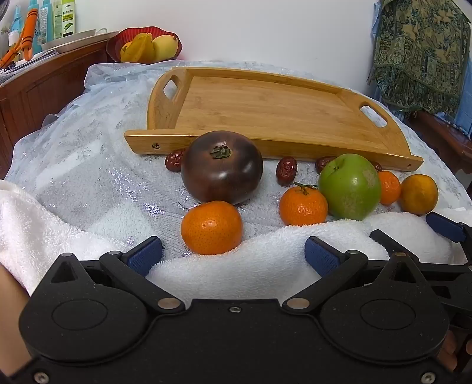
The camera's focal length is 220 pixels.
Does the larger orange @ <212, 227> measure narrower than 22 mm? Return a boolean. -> False
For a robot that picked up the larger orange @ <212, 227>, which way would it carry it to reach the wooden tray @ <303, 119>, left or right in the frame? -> right
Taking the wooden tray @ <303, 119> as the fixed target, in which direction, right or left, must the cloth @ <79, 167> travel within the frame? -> right
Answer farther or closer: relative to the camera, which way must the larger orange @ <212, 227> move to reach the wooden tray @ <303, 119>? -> farther
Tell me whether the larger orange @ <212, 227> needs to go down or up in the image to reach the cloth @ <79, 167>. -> up
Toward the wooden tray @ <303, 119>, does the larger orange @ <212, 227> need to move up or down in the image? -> up
